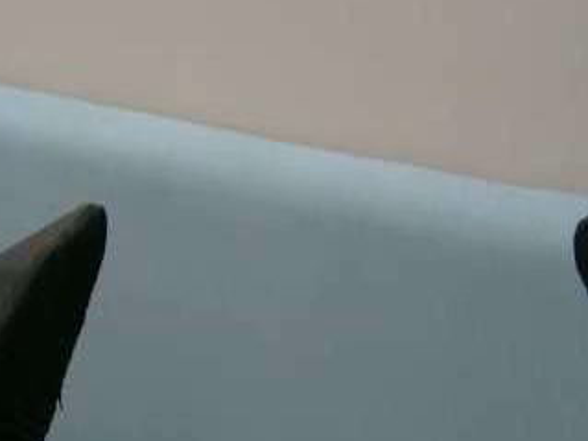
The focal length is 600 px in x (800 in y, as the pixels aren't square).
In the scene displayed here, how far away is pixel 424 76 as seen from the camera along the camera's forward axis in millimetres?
710

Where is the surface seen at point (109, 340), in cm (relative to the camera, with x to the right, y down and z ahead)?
(-25.1, 12.3, 81.2)

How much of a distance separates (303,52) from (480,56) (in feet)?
0.693

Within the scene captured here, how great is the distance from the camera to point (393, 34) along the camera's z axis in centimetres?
71.2

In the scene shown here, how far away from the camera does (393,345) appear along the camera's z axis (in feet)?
2.280

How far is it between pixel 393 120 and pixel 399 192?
0.082 metres

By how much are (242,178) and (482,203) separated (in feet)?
0.909

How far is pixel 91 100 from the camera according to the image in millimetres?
836

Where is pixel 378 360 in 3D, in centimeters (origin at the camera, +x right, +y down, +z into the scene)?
(10.1, 12.4, 70.4)

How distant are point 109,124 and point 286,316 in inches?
11.54

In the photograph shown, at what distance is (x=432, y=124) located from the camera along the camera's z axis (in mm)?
717

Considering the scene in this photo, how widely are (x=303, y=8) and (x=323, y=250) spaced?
226mm

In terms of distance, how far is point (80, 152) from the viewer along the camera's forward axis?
761 mm

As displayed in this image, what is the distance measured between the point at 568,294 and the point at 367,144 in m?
0.263

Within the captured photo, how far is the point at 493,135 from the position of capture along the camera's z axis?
69.9 cm

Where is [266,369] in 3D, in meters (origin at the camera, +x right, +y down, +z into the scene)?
(-0.034, 0.141, 0.750)

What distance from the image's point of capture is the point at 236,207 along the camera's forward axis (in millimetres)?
718

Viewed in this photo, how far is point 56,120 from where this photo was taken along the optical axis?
775mm
